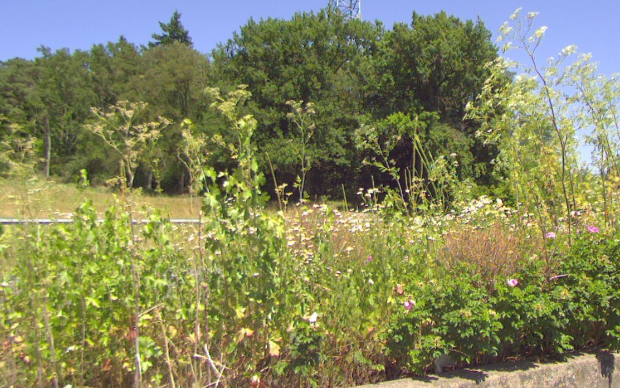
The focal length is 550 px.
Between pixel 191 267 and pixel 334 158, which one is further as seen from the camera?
pixel 334 158

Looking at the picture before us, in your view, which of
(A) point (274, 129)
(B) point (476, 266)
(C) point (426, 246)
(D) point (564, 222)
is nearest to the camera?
(B) point (476, 266)

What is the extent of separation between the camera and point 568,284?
2740mm

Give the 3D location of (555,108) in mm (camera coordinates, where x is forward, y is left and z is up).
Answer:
(3186, -1457, 485)

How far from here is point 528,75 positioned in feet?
10.0

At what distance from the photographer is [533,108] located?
3459mm

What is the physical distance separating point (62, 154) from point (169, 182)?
2318 cm

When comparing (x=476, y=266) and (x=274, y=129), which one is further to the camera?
(x=274, y=129)

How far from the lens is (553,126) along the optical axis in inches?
130

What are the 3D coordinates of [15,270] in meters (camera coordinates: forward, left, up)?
(2.68, 1.39, -0.35)

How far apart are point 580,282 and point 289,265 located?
1476 millimetres

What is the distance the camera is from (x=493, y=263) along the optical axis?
8.53ft

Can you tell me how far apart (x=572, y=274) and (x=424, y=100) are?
157 feet

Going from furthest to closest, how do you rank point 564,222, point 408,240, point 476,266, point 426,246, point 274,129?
point 274,129
point 564,222
point 426,246
point 408,240
point 476,266

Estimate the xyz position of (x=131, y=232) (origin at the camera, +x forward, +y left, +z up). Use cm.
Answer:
(241, 76, -16)

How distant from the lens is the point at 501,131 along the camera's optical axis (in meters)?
3.08

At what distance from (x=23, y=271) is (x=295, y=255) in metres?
1.34

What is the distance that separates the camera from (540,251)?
270cm

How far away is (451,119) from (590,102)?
1888 inches

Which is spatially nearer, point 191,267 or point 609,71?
point 191,267

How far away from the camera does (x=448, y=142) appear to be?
4421cm

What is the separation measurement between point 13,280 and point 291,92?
52.5 m

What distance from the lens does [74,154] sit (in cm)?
7380
